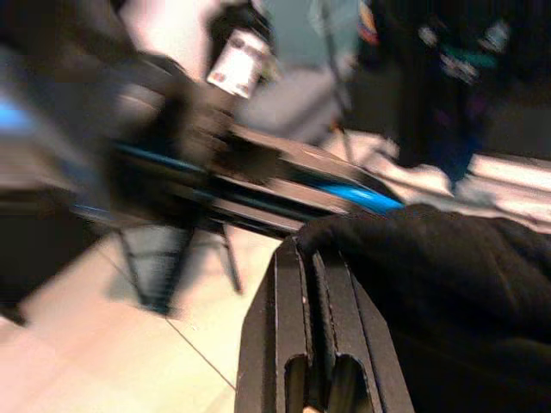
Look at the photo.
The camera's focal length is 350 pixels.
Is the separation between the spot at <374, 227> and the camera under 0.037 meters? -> no
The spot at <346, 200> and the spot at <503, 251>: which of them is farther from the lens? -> the spot at <346, 200>
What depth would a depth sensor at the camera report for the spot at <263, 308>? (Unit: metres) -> 0.076 meters
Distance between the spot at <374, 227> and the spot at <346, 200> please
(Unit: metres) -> 0.023 meters
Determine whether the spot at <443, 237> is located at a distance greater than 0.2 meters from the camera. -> no
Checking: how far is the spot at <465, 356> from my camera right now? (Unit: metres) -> 0.089 meters
